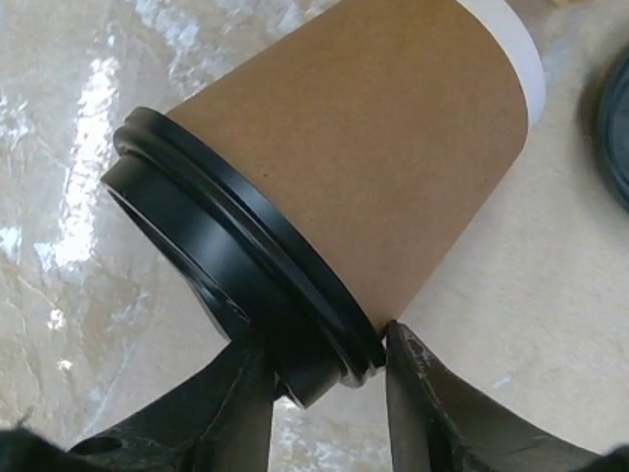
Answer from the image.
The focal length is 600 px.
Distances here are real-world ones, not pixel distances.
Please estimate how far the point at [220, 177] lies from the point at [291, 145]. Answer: Roughly 20mm.
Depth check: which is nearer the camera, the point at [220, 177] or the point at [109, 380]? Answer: The point at [220, 177].
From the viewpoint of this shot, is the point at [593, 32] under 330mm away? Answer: Yes.
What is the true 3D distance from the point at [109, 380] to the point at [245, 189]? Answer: Roughly 146mm.
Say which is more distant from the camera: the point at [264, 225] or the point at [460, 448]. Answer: The point at [264, 225].
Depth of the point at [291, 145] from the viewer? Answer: Roughly 132mm.
